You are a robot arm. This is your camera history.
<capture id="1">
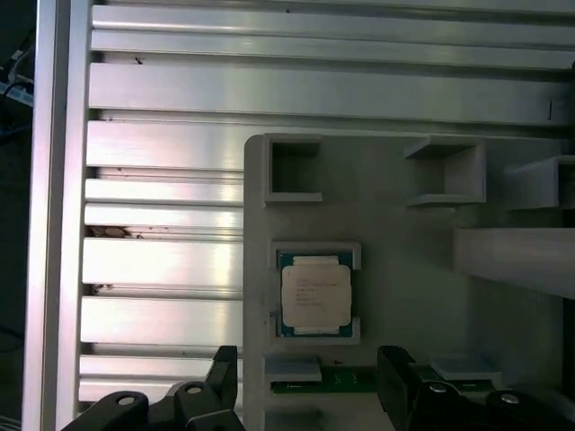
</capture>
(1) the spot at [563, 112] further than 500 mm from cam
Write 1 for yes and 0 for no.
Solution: 0
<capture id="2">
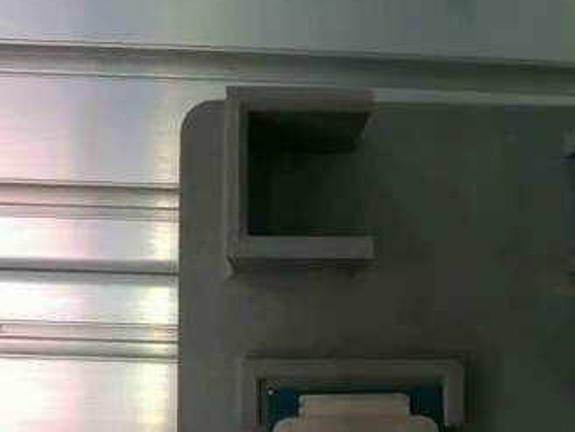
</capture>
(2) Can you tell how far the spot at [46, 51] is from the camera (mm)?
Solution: The camera's distance to the spot at [46, 51] comes out to 204 mm.
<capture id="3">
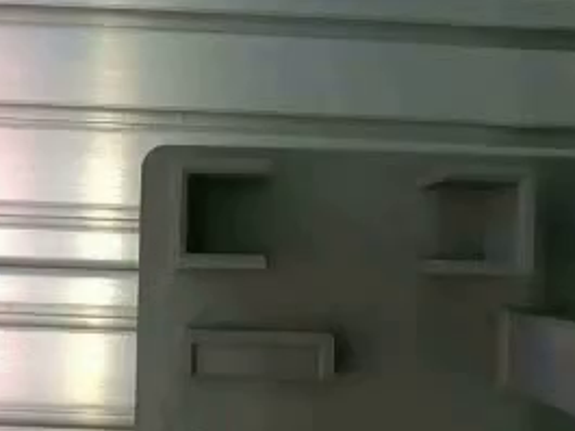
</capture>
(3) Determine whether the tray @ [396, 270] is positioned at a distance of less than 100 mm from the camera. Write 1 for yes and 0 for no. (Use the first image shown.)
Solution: 0
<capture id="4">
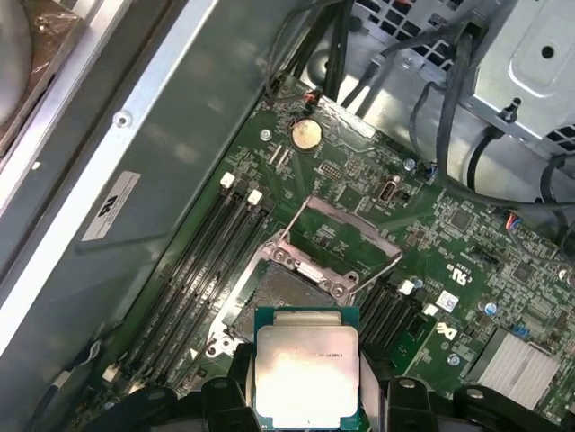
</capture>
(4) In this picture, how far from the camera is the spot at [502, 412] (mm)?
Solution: From the lens, the spot at [502, 412] is about 99 mm away.
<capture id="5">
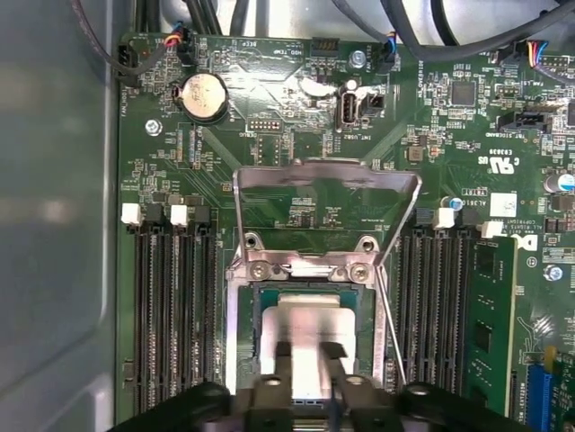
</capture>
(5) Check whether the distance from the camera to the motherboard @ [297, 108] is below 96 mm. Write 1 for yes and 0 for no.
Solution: 0
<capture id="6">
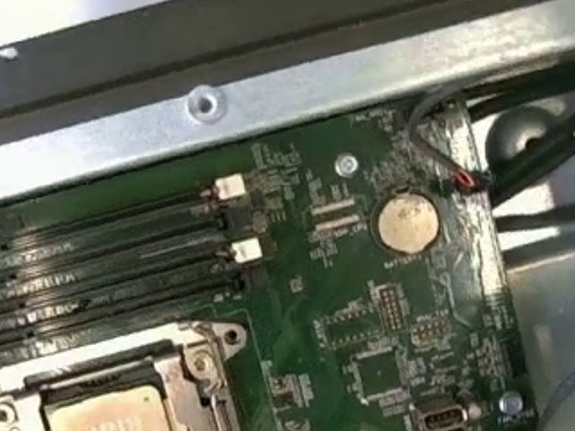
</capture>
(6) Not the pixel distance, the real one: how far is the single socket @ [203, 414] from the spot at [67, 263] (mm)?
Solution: A string stretched from the single socket @ [203, 414] to the spot at [67, 263] would measure 70 mm.
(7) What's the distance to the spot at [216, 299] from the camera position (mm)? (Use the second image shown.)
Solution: The spot at [216, 299] appears at a camera distance of 188 mm.
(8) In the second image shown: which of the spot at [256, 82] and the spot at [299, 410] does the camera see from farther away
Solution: Between the spot at [256, 82] and the spot at [299, 410], the object deeper in the scene is the spot at [256, 82].
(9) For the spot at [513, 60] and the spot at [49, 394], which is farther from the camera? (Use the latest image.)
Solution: Comparing how far the spot at [513, 60] and the spot at [49, 394] are from the camera, the farther is the spot at [49, 394].
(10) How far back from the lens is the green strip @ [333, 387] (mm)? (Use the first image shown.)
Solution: The range from the camera to the green strip @ [333, 387] is 212 mm.
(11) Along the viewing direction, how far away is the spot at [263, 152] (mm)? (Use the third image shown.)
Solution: The camera's distance to the spot at [263, 152] comes out to 334 mm.
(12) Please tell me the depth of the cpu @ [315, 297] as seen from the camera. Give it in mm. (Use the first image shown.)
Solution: The cpu @ [315, 297] has a depth from the camera of 220 mm.
